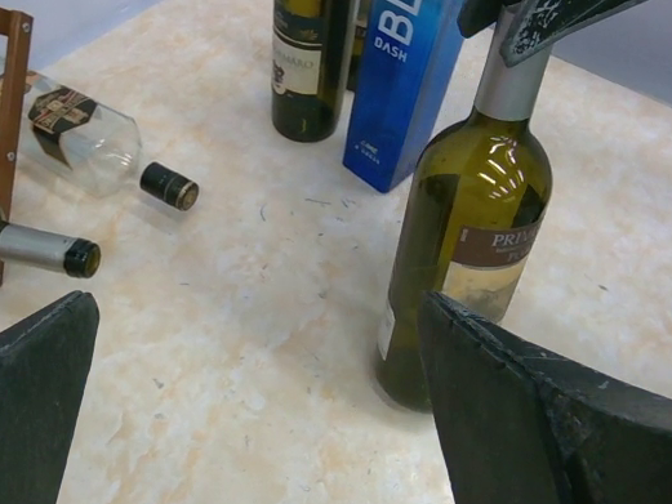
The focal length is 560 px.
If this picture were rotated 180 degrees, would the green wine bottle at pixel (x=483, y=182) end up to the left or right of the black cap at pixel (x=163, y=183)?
Left.
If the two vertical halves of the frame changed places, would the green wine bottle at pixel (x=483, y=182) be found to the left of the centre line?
Yes.
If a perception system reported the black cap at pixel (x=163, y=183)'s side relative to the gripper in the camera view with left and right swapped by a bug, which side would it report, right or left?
Right.
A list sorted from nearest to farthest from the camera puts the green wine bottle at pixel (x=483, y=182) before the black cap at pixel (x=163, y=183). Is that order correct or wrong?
Correct.
